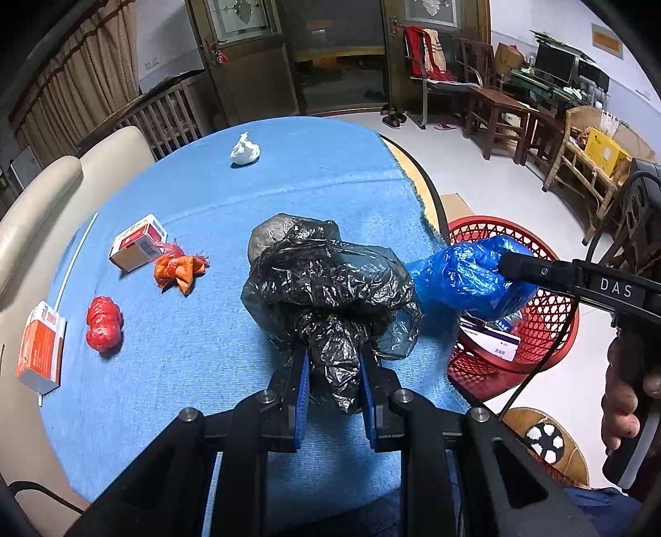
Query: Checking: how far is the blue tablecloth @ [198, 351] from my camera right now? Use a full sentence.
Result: In this image, the depth of the blue tablecloth @ [198, 351] is roughly 20.8 cm.
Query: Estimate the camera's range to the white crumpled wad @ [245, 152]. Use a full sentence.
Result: As far as I can tell, the white crumpled wad @ [245, 152] is 38.6 cm from the camera.
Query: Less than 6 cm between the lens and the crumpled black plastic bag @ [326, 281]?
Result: no
